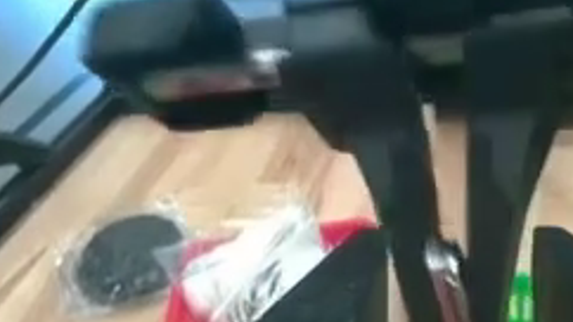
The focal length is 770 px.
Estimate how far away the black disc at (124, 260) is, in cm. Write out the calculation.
True size ≈ 7.8 cm
Edges: (74, 281), (184, 237)
Apparent size = √((184 − 74)² + (281 − 237)²) = 118 px
Depth = focal length × true size / apparent size = 770 × 7.8 / 118 = 50.9 cm
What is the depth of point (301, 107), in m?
0.188
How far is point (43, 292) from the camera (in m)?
0.526
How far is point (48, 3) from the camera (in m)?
3.686
